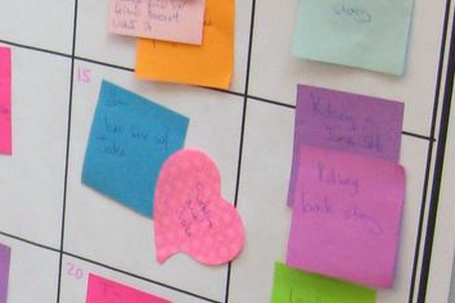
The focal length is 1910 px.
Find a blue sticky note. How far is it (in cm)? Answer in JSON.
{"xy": [130, 145], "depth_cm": 125.8}
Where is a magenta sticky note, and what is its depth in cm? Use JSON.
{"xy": [346, 217], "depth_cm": 116.5}
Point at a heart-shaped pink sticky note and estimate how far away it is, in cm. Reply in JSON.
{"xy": [194, 211], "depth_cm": 123.5}
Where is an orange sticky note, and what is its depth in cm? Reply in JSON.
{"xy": [214, 40], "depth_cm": 120.6}
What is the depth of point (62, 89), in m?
1.289
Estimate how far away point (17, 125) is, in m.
1.320
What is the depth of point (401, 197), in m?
1.142
